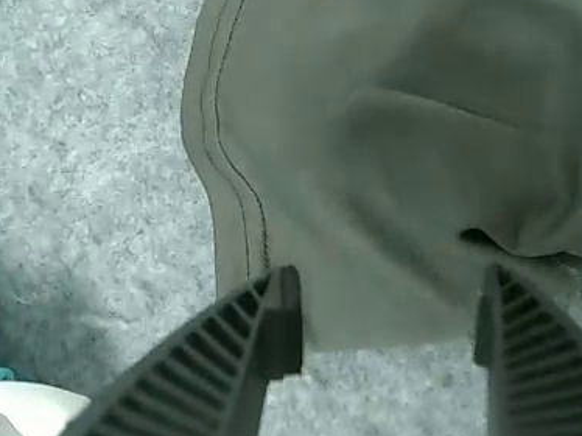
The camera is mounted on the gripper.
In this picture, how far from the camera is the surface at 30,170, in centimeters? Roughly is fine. Somewhere near 28 cm.
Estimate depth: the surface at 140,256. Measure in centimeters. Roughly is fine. It's about 27 cm away.
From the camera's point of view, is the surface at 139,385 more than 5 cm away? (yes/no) Yes.
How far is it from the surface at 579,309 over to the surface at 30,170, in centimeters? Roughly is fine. approx 21 cm
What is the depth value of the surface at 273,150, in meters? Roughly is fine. 0.24 m, roughly.
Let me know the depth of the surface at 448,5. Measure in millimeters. That's 219 mm.
